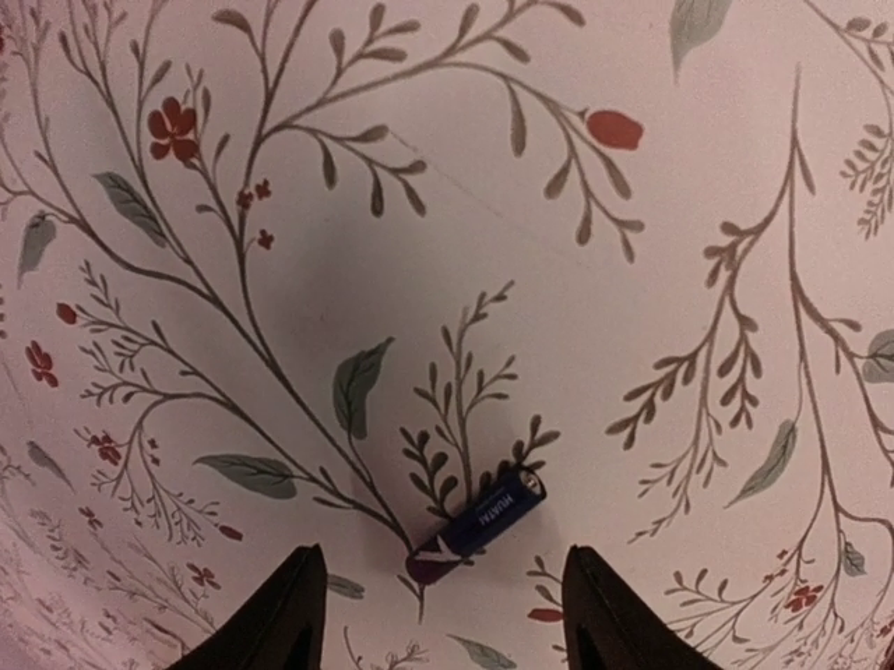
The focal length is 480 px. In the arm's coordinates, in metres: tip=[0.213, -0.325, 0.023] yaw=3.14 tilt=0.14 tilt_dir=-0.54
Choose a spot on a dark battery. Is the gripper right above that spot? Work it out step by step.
Dark battery: pixel (517, 492)
Where the gripper would land: (453, 519)
Offset right in the picture ≈ 0.014 m
Offset up in the picture ≈ 0.010 m
Picture right, in the arm's axes = (cos(yaw), sin(yaw)) = (cos(3.14), sin(3.14)) = (-1.000, 0.002)
Picture up, in the arm's axes = (-sin(yaw), cos(yaw)) = (-0.002, -1.000)
Move = offset right × picture right + offset up × picture up = 0.014 × (-1.000, 0.002) + 0.010 × (-0.002, -1.000) = (-0.014, -0.010) m
Target = tip + move = (0.213, -0.325) + (-0.014, -0.010) = (0.199, -0.335) m
Distance to move = √((-0.014)² + (-0.010)²) = 0.017 m
Lined up (within 0.02 m)? 0.017 < 0.02, so yes
